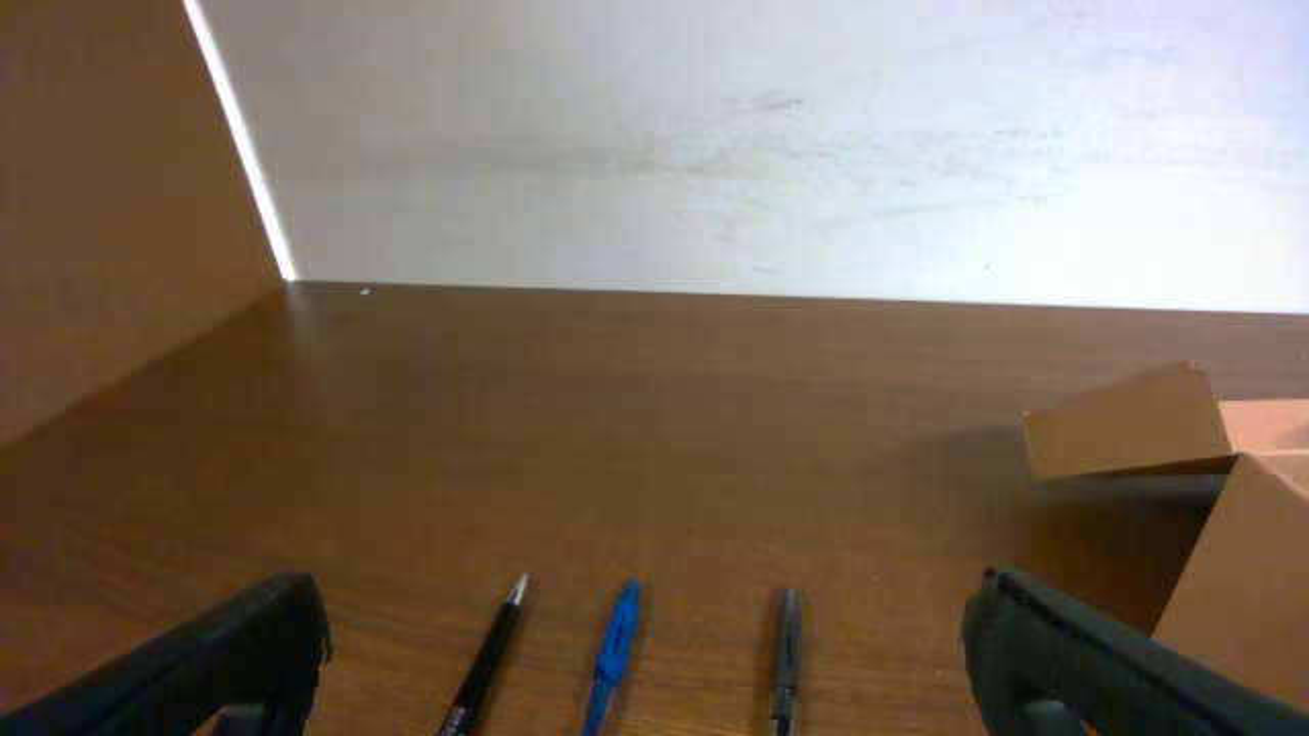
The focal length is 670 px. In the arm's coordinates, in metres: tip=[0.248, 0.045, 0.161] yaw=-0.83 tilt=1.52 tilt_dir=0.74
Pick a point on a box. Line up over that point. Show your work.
Box: pixel (1148, 426)
Going straight down, the gripper lands: below the picture
Gap right in the picture ≈ 0.204 m
Gap up in the picture ≈ 0.164 m
Picture right, in the arm's axes = (cos(yaw), sin(yaw)) = (cos(-0.83), sin(-0.83)) = (0.675, -0.738)
Picture up, in the arm's axes = (-sin(yaw), cos(yaw)) = (0.738, 0.675)
Move = gap right · picture right + gap up · picture up = 0.204 · (0.675, -0.738) + 0.164 · (0.738, 0.675) = (0.259, -0.040) m
New position = tip + move = (0.248, 0.045) + (0.259, -0.040) = (0.507, 0.005) m
Distance to move = √(0.259² + (-0.040)²) = 0.262 m
Already lined up (within 0.02 m)? 0.262 ≥ 0.02, so no
